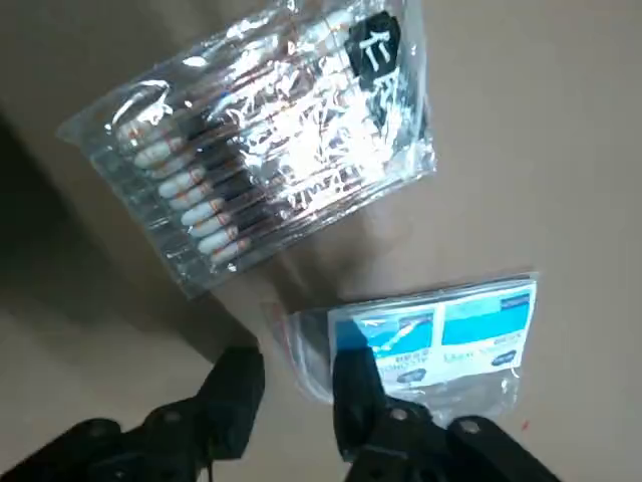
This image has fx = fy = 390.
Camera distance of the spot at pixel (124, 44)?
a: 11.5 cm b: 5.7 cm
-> a: 11.5 cm
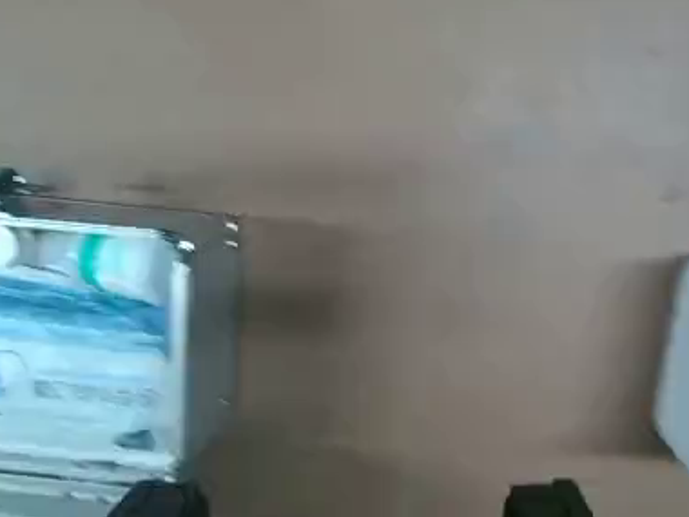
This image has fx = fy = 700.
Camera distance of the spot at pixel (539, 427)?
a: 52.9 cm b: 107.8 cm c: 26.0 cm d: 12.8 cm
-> a: 52.9 cm
